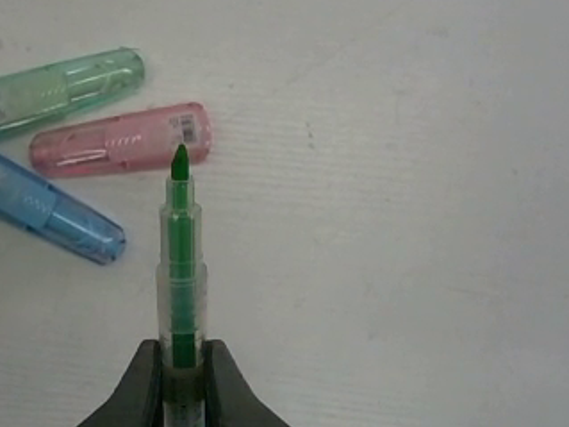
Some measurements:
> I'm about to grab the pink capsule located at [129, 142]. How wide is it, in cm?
roughly 2.5 cm
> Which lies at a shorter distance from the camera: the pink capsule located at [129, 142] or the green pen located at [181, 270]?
the green pen
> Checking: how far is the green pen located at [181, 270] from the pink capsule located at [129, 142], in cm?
roughly 20.5 cm
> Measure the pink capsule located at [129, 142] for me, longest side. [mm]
roughly 85 mm
